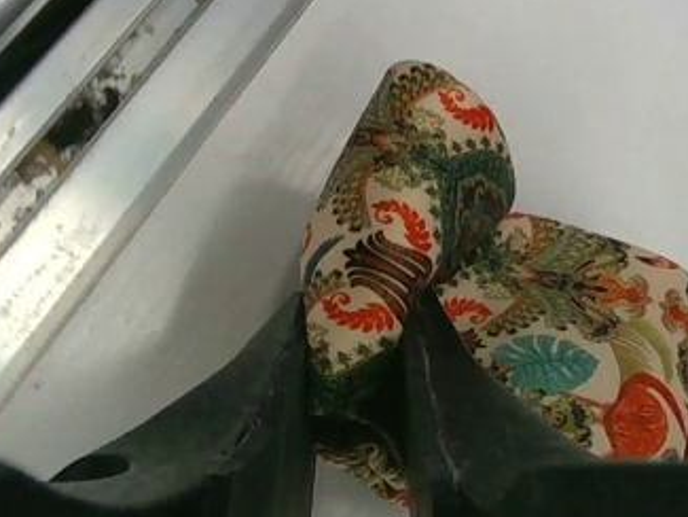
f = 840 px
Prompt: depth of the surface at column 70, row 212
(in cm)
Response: 17.0cm

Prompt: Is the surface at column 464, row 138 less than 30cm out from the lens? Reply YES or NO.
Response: YES

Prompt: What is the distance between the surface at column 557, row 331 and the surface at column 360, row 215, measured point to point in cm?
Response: 4.7cm

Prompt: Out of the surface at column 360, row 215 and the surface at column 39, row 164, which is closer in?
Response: the surface at column 360, row 215

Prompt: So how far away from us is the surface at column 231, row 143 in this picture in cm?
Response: 17.8cm

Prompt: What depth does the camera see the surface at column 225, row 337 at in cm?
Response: 17.1cm

